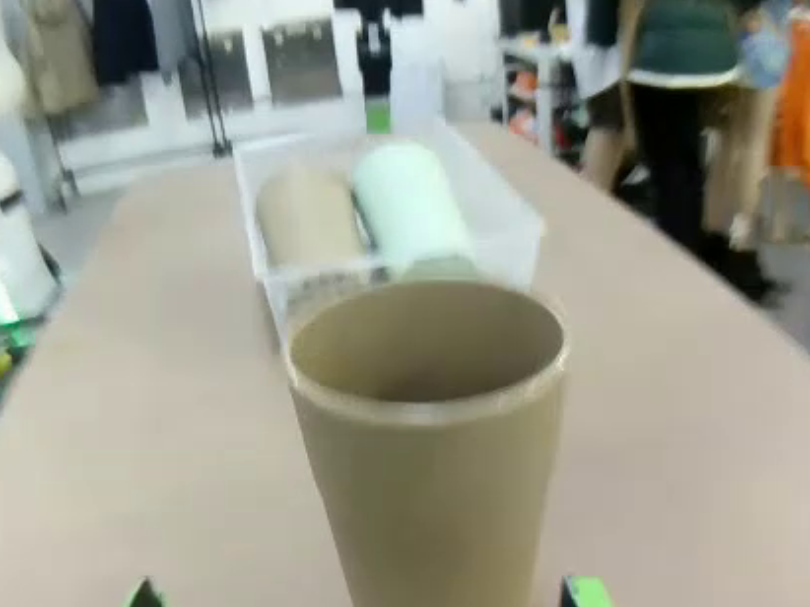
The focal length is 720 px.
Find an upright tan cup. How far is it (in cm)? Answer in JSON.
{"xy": [430, 475], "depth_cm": 18.5}
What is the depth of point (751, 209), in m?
2.063
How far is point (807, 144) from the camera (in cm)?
226.1
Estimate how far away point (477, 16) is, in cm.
377.2
